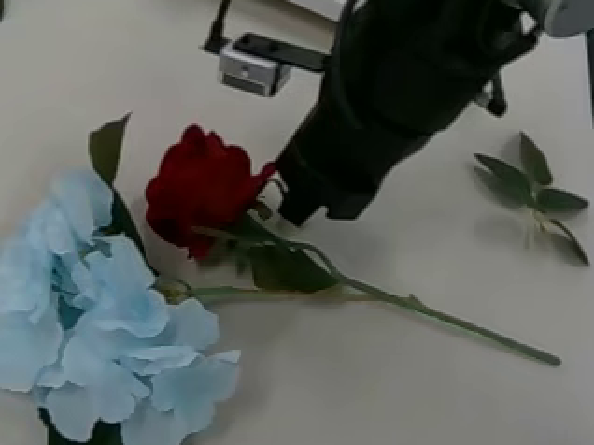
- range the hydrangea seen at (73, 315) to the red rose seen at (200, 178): 12.5 cm
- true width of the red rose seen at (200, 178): 6.1 cm
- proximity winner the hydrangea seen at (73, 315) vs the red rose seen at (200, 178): The hydrangea
